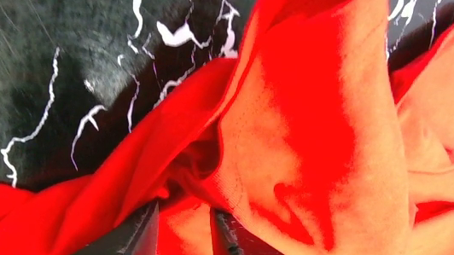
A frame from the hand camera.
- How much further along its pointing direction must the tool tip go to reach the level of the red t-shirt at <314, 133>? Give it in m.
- 0.021 metres from the fingertips.
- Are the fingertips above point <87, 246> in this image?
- Yes.
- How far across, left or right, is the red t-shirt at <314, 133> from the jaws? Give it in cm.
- 5.5 centimetres right, roughly.
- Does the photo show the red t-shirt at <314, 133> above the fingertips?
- Yes.
